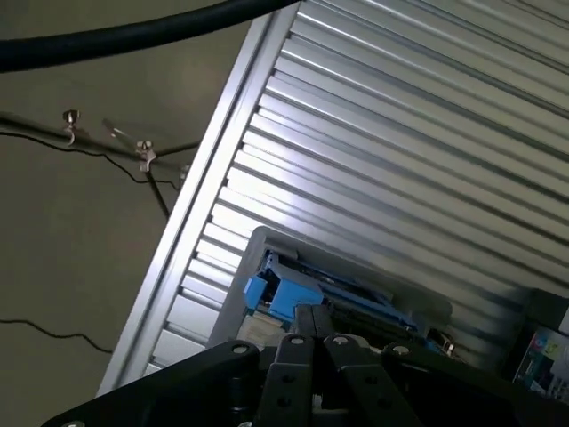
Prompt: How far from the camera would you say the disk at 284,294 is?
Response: 0.194 meters

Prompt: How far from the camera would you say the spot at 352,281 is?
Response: 0.323 meters

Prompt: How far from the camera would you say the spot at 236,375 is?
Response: 0.097 meters

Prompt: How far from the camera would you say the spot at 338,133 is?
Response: 0.352 meters

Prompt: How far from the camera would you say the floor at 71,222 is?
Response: 1.239 meters

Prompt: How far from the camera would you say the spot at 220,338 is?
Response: 0.352 meters

